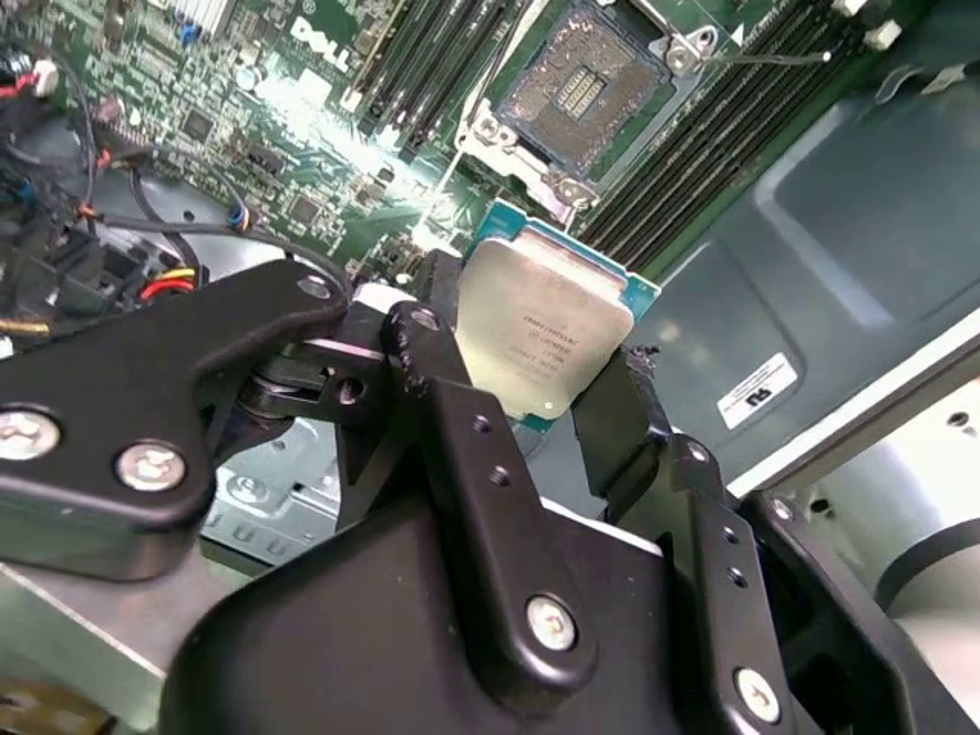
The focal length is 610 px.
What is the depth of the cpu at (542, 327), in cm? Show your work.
Real span ≈ 4.3 cm
Endpoints: (459, 280), (607, 364)
Span in the image = √((607 − 459)² + (364 − 280)²) = 170 px
Distance from the camera = focal length × real span ÷ span in the image = 610 × 4.3 ÷ 170 = 15.4 cm
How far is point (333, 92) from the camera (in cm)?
26.5
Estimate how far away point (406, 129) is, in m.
0.270
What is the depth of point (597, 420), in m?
0.147
